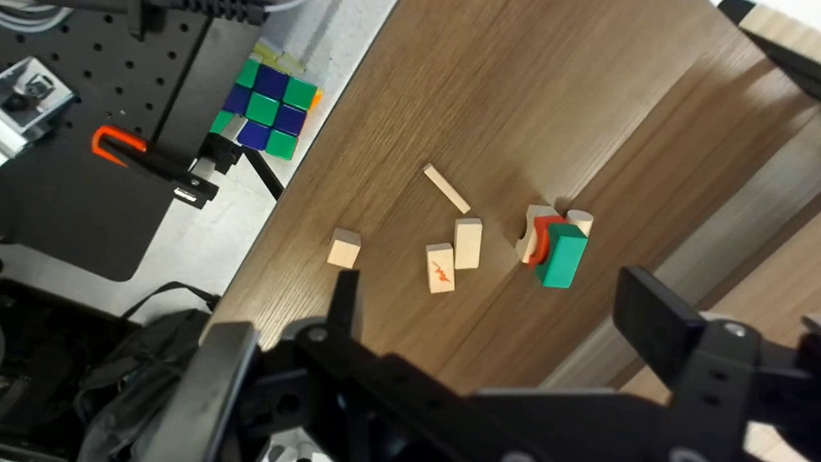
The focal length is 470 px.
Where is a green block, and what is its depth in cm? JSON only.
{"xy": [568, 239], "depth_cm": 46.2}
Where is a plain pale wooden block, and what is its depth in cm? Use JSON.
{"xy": [346, 242], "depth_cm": 50.6}
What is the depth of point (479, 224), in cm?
53.0
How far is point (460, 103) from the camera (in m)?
0.47
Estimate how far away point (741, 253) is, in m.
0.62
